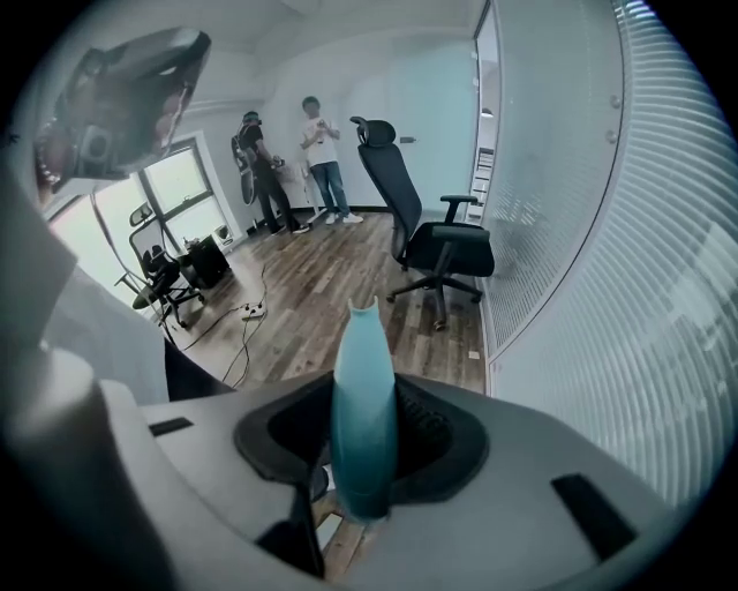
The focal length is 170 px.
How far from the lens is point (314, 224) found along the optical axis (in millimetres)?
2511

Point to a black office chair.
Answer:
(432, 237)

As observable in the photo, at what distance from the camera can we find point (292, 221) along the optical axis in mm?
2298

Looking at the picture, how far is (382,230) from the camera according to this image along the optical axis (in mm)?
2188

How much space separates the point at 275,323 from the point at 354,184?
228.4 centimetres

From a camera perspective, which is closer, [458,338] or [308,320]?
[458,338]

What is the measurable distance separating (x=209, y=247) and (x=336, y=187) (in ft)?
5.895

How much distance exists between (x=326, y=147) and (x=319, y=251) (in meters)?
1.347

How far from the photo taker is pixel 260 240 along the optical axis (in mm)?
2350

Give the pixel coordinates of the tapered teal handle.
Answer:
(363,359)

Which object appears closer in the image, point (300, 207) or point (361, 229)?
point (361, 229)

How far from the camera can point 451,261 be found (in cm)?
81.7

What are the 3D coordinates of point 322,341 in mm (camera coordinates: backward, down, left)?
(-1097, 336, 307)

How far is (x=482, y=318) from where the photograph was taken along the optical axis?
1.079m

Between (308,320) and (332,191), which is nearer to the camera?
(308,320)

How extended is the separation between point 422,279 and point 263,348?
4.001ft

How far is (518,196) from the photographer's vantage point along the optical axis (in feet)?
2.344

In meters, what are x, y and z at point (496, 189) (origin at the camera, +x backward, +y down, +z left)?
(-1.005, -0.744, -0.946)

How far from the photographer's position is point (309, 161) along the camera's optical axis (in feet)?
6.196
